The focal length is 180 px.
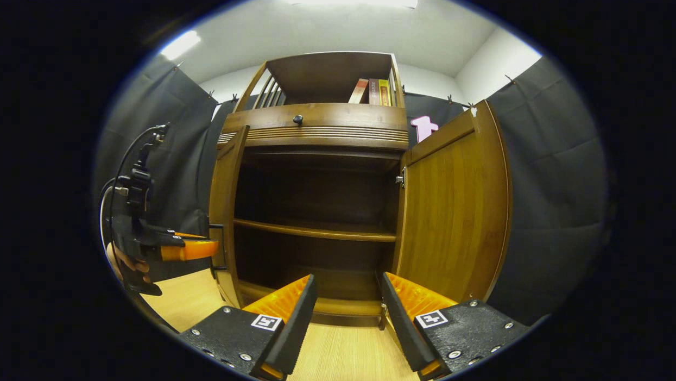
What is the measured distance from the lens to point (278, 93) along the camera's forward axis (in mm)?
883

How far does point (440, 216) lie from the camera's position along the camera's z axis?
22.7cm

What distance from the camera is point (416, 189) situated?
32.7 centimetres

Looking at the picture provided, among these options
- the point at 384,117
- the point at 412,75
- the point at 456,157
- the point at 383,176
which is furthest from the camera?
the point at 412,75

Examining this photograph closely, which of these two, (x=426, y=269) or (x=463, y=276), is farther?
(x=426, y=269)

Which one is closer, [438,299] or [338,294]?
[438,299]

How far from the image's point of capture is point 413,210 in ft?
1.099

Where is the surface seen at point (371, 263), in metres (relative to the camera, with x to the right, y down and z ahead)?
(0.159, 0.398, 0.757)

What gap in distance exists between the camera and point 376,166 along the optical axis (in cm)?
55.8

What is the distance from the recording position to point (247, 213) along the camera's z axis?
2.119ft

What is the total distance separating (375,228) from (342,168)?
11.29 inches

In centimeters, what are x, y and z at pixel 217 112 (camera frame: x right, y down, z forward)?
(-101.4, -74.1, 106.0)

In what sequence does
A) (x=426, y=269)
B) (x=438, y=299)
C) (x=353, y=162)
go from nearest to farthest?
(x=438, y=299) < (x=426, y=269) < (x=353, y=162)

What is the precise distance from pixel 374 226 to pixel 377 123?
0.432 metres

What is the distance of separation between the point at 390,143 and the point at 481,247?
337 mm

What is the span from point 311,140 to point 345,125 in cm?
9.6

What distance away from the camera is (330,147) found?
420 mm

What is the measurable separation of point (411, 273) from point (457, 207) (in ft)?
0.643

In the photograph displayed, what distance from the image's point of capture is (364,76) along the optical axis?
0.695 m

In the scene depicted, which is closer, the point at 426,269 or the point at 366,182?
the point at 426,269

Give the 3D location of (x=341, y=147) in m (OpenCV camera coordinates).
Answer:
(0.009, -0.120, 0.416)

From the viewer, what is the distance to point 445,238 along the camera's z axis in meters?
0.203

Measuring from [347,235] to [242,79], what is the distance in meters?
1.862
